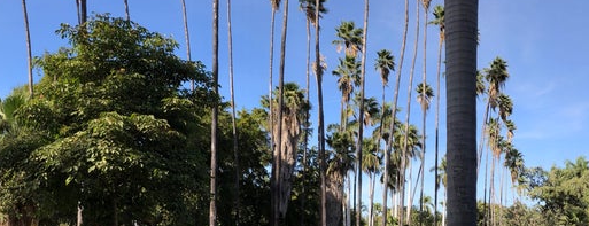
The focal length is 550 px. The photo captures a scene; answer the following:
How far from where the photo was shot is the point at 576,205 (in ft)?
249

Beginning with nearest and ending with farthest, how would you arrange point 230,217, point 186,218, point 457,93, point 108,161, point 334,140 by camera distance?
point 457,93 < point 108,161 < point 186,218 < point 230,217 < point 334,140

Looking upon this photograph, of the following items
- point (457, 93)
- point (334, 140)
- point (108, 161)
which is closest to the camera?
point (457, 93)

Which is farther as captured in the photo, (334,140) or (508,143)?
(508,143)

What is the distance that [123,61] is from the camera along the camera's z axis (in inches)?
652

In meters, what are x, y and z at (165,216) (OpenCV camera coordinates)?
(-4.79, 3.85, 20.24)

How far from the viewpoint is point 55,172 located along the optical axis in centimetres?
1508

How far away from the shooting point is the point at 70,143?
1388 cm

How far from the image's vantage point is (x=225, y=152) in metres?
33.6

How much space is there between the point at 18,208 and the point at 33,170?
13.0 ft

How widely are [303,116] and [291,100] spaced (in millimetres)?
3835

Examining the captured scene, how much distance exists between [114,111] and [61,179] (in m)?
2.84

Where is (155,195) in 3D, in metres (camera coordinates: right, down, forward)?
(-3.96, 2.36, 15.51)

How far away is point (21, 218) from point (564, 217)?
64.0 metres

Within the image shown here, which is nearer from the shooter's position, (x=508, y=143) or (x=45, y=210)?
(x=45, y=210)

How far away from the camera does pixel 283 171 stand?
3604 cm

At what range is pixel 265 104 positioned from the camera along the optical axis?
1758 inches

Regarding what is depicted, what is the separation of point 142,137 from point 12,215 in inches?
249

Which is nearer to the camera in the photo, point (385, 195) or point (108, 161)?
point (108, 161)

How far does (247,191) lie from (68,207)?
21416 mm

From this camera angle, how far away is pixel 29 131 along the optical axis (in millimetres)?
16142

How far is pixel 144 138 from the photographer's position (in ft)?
50.9

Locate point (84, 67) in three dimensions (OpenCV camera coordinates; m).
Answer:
(-6.20, -1.35, 16.01)
